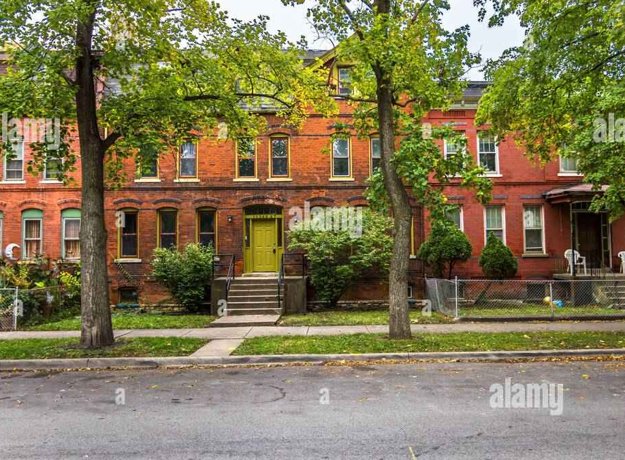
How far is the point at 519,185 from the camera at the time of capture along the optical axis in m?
19.9

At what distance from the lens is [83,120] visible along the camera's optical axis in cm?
1062

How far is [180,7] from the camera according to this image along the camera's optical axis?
36.5 feet

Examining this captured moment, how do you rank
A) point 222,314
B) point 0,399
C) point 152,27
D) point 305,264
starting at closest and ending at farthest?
point 0,399, point 152,27, point 222,314, point 305,264

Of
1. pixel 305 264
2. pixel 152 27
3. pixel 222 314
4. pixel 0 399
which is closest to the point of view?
pixel 0 399

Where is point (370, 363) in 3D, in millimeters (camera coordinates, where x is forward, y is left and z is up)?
(9117, -1163, -2670)

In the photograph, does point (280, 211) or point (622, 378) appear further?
point (280, 211)

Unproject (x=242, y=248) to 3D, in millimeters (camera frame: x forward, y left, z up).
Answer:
(19262, 2864, -767)

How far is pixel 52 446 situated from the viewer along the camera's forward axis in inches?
189

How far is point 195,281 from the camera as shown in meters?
17.4

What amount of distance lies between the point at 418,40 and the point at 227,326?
360 inches

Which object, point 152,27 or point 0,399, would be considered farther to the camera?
point 152,27

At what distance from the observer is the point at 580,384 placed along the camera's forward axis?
22.9 feet

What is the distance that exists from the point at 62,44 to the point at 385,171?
7289 millimetres

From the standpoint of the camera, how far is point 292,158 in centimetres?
1981

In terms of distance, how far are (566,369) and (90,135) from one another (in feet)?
35.8

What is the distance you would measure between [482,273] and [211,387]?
47.5 feet

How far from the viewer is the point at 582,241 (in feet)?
65.2

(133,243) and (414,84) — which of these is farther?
(133,243)

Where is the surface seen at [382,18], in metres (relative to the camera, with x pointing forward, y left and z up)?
(10.06, -1.50, 4.47)

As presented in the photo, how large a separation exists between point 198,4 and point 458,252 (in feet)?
39.9

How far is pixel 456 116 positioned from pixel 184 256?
1292 centimetres

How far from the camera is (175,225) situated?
1984 cm
